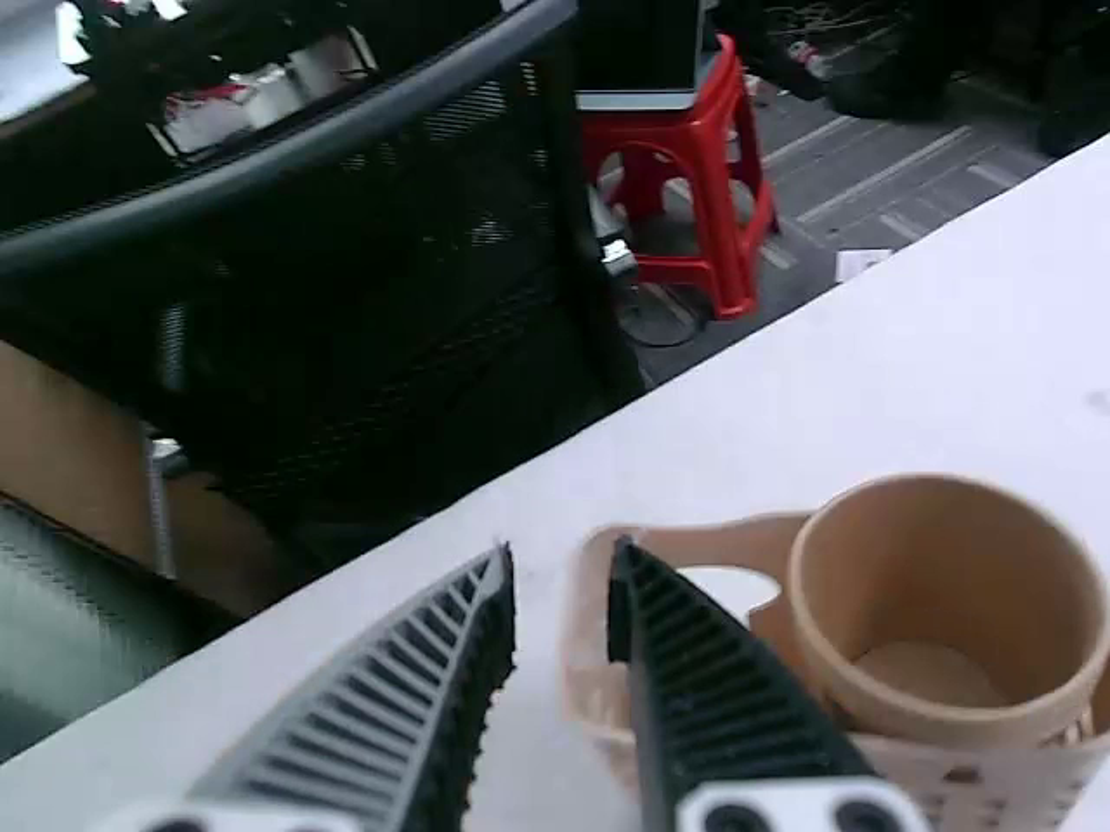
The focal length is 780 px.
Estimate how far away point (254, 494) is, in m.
0.761
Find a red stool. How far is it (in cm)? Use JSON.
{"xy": [687, 137], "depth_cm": 130.2}
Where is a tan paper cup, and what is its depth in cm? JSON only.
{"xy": [949, 607], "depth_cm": 26.7}
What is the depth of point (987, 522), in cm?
23.2
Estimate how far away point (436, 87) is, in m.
0.452
